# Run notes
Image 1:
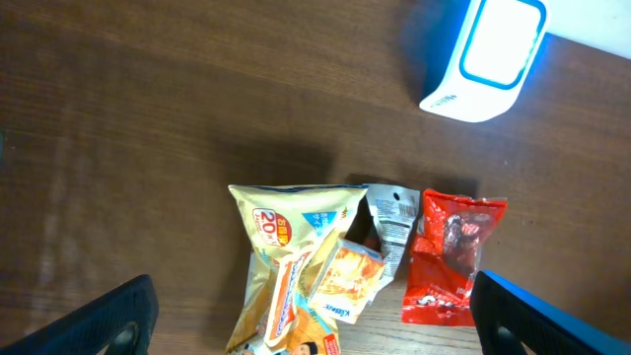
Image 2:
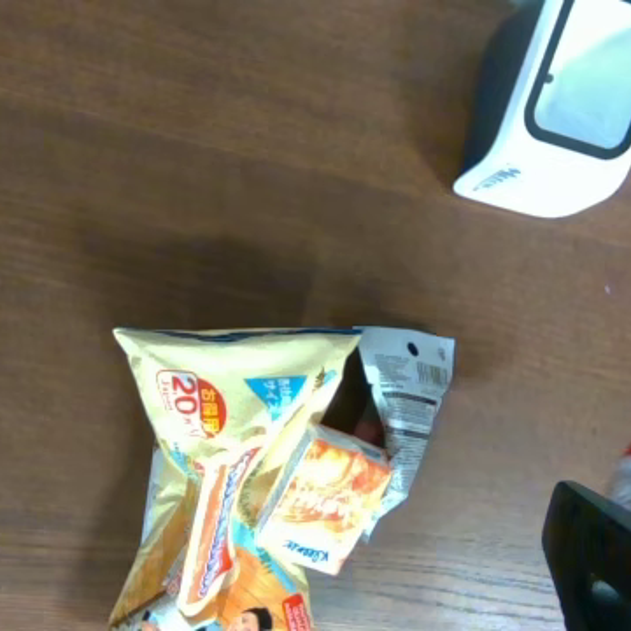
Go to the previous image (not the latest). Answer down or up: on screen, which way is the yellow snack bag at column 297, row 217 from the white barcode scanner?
down
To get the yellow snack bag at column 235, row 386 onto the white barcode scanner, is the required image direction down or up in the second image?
up
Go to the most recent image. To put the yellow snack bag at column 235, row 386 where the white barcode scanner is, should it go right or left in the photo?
right
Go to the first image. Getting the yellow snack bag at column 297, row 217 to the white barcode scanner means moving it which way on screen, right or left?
right
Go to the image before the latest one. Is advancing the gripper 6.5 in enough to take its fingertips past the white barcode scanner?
no
